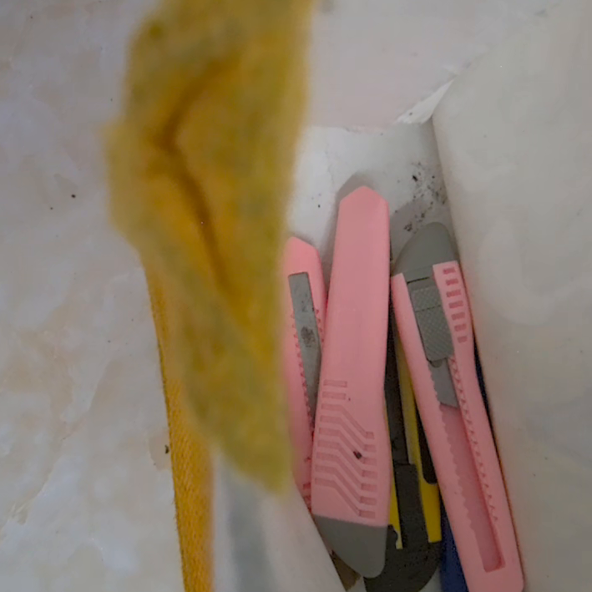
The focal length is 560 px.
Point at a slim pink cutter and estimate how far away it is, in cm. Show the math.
Location: (430, 286)
Endpoints: (423, 427), (487, 414)
Size in the image = sqrt((487 - 423)^2 + (427 - 414)^2) = 65 px
True size: about 2.7 cm
Distance = focal length * true size / size in the image = 560 * 2.7 / 65 = 23.3 cm
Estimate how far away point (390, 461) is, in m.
0.236
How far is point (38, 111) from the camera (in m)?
0.303
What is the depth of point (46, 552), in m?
0.279
